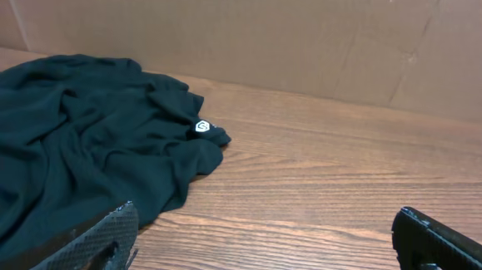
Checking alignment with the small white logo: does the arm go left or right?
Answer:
left
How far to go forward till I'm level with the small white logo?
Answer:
0.257 m
